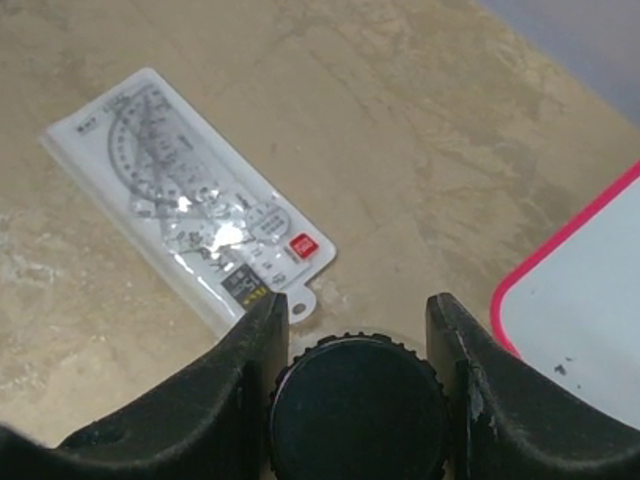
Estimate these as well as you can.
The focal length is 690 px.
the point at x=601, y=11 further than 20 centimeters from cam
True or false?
True.
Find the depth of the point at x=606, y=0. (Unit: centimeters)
Estimated at 39.8 centimeters.
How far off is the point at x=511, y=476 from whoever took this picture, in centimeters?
That's 6.8 centimeters.
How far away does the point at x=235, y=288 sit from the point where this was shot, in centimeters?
Depth: 37.5 centimeters.
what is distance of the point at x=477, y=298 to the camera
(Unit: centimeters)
Estimated at 38.2 centimeters.
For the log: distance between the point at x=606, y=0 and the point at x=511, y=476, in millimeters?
401 millimeters
